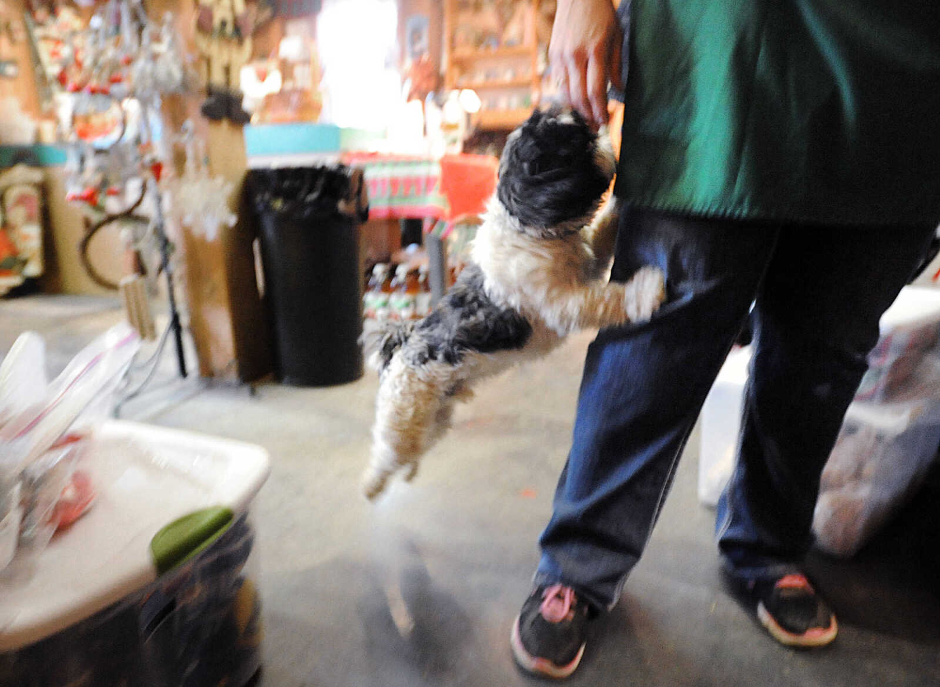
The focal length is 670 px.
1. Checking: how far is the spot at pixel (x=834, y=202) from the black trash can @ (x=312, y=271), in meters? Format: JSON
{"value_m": 1.497}
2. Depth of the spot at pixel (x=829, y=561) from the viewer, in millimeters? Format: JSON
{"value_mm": 1266}
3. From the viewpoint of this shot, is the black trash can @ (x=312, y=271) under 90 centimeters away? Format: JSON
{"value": false}
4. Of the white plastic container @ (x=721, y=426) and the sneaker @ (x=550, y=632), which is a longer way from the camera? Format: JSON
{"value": "white plastic container"}
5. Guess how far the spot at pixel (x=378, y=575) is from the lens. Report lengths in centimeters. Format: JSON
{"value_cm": 122.5}
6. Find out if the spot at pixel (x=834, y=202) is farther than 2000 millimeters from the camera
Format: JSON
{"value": false}
